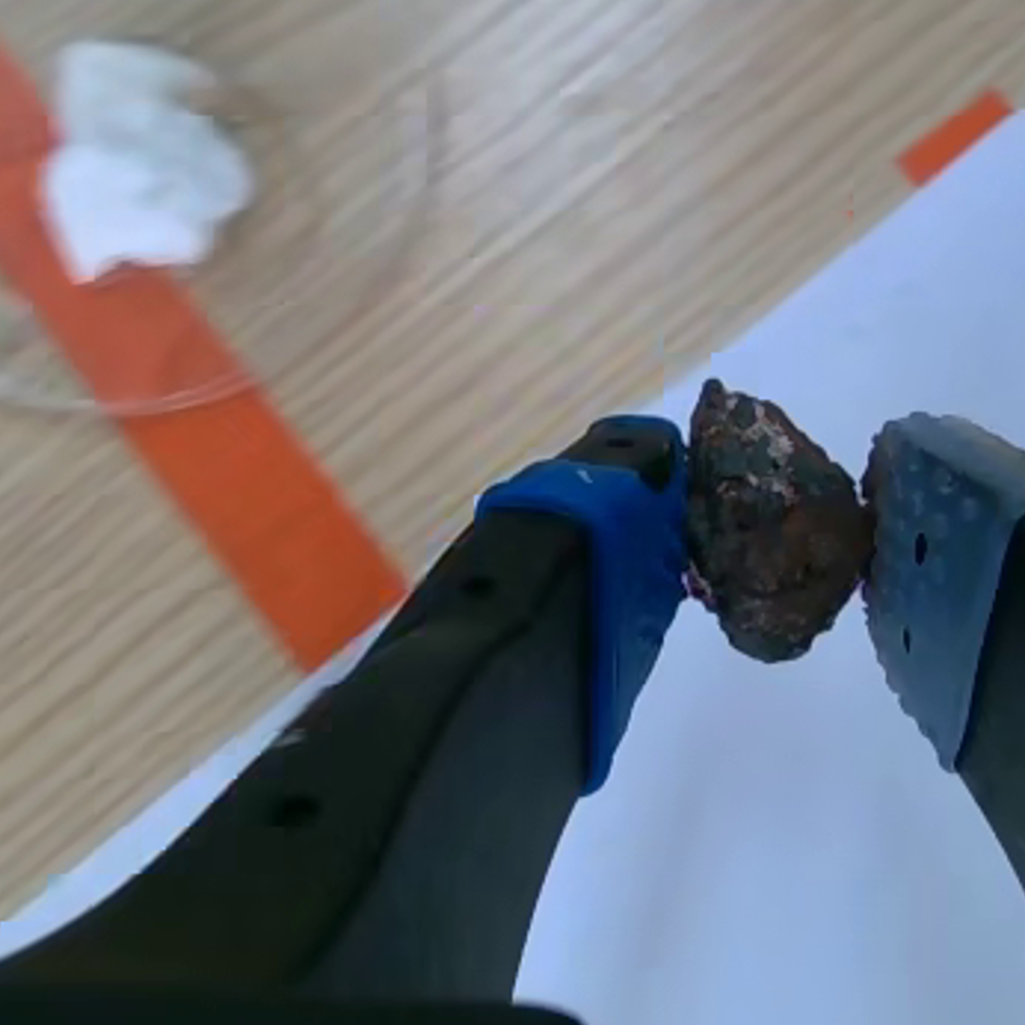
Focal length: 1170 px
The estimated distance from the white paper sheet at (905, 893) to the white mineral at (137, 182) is 14.6 cm.
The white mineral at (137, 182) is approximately 2.6 cm in width.
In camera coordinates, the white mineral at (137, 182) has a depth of 16.2 cm.
